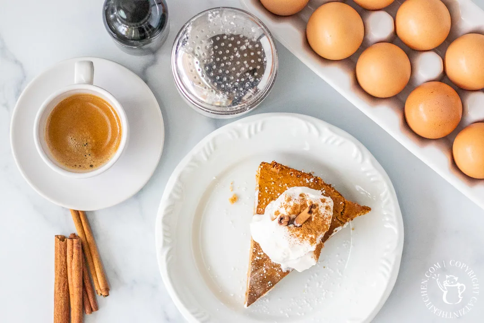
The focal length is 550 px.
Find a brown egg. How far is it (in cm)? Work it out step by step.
Location: (334, 31)
Opposite edges: (307, 40), (362, 22)
Apparent size = sqrt((362 - 307)^2 + (40 - 22)^2) = 58 px
Actual size ≈ 4.4 cm
Depth = focal length * actual size / apparent size = 550 * 4.4 / 58 = 41.7 cm
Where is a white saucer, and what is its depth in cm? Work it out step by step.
Location: (127, 162)
Opposite edges: (14, 157), (162, 121)
Apparent size = sqrt((162 - 14)^2 + (157 - 121)^2) = 152 px
Actual size ≈ 12.3 cm
Depth = focal length * actual size / apparent size = 550 * 12.3 / 152 = 44.5 cm
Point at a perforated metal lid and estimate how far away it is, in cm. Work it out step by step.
Location: (224, 61)
Opposite edges: (222, 116), (225, 7)
Apparent size = sqrt((225 - 222)^2 + (116 - 7)^2) = 109 px
Actual size ≈ 8.5 cm
Depth = focal length * actual size / apparent size = 550 * 8.5 / 109 = 42.9 cm
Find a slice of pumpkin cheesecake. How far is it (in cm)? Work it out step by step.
Location: (286, 218)
Opposite edges: (246, 306), (318, 177)
Apparent size = sqrt((318 - 246)^2 + (306 - 177)^2) = 148 px
Actual size ≈ 12.0 cm
Depth = focal length * actual size / apparent size = 550 * 12.0 / 148 = 44.6 cm
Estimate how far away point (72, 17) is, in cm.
45.8
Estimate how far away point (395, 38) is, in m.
0.443
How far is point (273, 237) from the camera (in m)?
0.429
